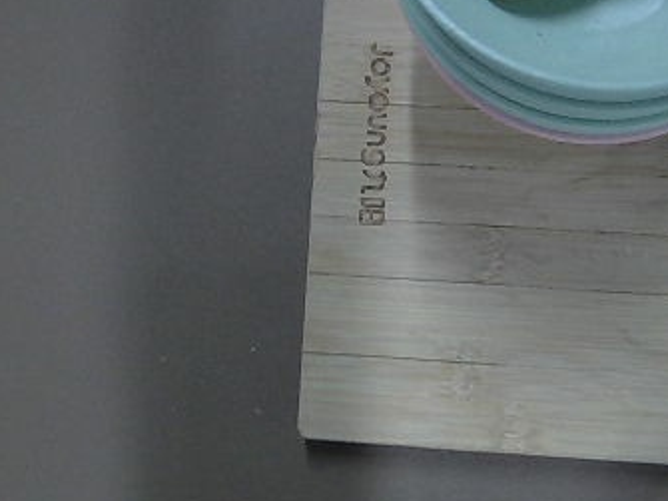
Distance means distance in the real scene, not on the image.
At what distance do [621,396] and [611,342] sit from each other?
0.021 metres

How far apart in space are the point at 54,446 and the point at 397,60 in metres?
0.208

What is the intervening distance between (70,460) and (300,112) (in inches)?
6.66

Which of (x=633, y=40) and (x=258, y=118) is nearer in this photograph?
(x=633, y=40)

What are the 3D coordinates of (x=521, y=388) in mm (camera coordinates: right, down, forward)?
(71, 52, 343)

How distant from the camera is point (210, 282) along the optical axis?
381 mm

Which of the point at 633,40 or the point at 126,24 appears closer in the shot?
the point at 633,40

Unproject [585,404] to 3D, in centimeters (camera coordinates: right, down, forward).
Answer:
(9.5, 5.8, 34.0)

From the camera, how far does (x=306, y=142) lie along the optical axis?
0.375 metres

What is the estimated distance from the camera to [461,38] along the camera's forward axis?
0.242 meters

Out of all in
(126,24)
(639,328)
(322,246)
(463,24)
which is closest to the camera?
(463,24)

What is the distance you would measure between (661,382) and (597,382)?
0.078ft

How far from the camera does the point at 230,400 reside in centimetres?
37.7

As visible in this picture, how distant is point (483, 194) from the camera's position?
1.142 ft

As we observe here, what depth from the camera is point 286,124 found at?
37.7 centimetres

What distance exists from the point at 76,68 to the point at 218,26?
0.201ft

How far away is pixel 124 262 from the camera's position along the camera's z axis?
38.8 centimetres

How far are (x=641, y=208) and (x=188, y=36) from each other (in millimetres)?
194

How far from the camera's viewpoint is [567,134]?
0.929ft

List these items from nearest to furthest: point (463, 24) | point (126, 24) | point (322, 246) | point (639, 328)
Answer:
point (463, 24), point (639, 328), point (322, 246), point (126, 24)

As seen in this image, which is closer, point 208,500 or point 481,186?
point 481,186

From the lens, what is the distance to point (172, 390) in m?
0.382

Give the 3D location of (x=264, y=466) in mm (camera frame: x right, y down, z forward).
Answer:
(-28, 86, 373)
